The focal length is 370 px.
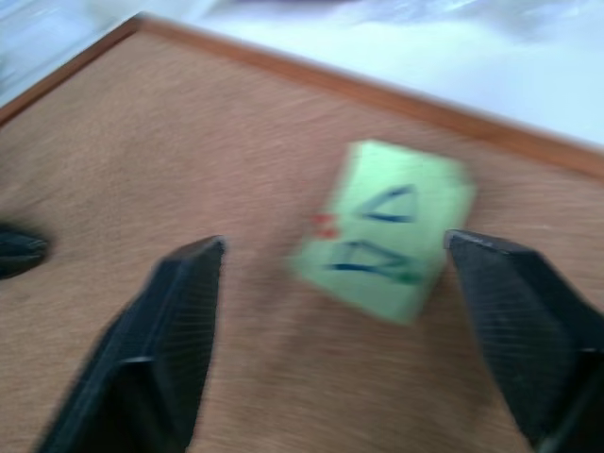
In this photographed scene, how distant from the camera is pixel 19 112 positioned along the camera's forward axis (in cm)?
26.3

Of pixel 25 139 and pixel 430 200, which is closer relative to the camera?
pixel 430 200

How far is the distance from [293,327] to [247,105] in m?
0.143

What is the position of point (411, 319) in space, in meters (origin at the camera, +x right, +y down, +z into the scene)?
(0.041, 0.033, 0.132)

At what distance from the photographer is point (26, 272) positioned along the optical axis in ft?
0.597

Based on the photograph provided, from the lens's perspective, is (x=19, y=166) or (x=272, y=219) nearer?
(x=272, y=219)

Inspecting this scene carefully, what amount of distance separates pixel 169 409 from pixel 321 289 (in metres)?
0.089

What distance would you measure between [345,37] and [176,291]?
0.799 feet

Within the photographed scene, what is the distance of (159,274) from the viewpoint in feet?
0.243

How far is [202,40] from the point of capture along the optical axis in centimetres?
27.7

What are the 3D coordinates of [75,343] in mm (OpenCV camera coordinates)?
(-94, 50, 156)

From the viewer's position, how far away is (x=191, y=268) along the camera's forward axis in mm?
76

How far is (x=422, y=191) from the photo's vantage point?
163mm

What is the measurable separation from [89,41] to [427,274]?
353 millimetres

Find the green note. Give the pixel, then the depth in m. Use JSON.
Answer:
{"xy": [388, 227], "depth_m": 0.157}

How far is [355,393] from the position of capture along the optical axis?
0.121m

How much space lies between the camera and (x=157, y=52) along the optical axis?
279 millimetres

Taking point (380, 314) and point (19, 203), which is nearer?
point (380, 314)
